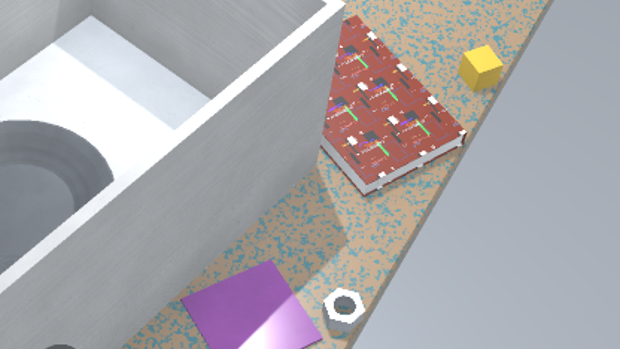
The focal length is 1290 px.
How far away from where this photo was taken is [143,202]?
0.973m

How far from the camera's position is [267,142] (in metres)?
1.108

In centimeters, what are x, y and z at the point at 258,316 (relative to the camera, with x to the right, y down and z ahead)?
(-4.5, 12.4, 113.3)

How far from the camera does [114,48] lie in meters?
1.304

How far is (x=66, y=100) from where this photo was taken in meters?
1.257

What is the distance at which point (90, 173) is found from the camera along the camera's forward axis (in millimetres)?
1189

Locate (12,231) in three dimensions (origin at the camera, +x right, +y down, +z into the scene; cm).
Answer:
(-26.4, 5.1, 115.5)

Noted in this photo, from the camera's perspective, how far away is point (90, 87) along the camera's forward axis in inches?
50.00

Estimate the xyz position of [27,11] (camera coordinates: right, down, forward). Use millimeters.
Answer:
(-269, -155, 1232)

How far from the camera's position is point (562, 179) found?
2.264m

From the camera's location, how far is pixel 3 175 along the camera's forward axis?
46.87 inches

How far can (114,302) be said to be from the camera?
1.036 metres
